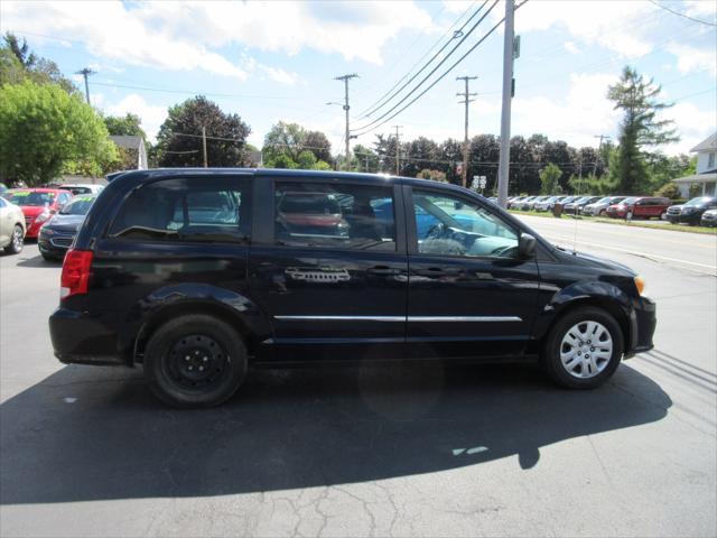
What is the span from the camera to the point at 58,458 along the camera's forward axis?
3164mm

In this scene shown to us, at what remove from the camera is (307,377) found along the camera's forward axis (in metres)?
4.58

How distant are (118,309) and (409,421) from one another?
2.27 metres

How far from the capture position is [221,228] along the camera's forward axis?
386 cm

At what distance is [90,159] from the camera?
37.1 metres

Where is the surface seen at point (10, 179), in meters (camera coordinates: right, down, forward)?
(-23.78, -6.09, 34.94)

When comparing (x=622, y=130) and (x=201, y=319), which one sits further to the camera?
(x=622, y=130)

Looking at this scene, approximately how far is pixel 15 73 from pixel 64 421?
2176 inches

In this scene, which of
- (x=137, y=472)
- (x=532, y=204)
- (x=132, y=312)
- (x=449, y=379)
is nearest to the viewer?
(x=137, y=472)

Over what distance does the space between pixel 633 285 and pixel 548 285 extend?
33.1 inches

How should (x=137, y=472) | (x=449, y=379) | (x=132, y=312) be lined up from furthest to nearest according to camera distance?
(x=449, y=379) > (x=132, y=312) > (x=137, y=472)

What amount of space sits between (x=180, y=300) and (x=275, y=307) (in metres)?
0.68

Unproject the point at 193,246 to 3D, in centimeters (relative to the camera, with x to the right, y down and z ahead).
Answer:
(-122, -17, 378)

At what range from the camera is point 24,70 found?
52312 mm

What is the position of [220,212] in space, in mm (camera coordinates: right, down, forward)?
(-1055, -431, 3896)

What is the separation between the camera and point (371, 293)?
3.90 m

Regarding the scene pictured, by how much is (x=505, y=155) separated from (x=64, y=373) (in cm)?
1214

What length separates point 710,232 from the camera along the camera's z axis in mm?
22312

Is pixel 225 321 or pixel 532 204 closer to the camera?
pixel 225 321

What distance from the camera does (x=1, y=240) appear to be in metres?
11.5

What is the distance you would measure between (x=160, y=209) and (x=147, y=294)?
25.5 inches

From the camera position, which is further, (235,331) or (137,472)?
(235,331)

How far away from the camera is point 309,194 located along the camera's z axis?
3.96 m
